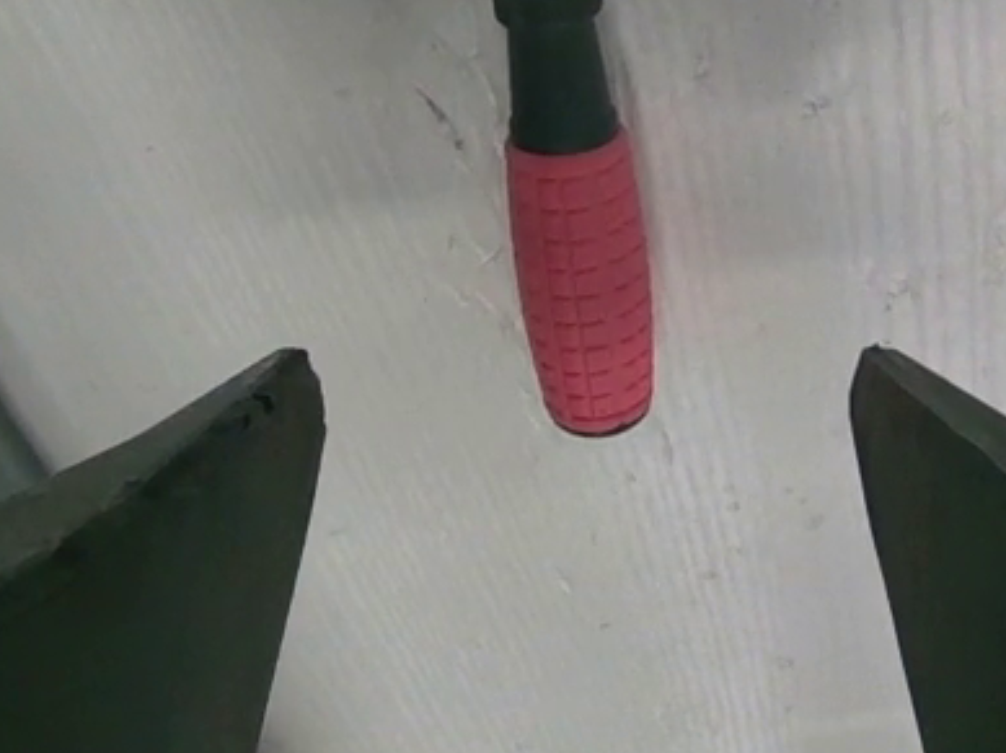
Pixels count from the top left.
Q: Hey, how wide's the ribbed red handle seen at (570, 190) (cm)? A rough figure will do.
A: 2 cm
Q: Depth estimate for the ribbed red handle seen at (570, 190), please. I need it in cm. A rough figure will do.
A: 17 cm
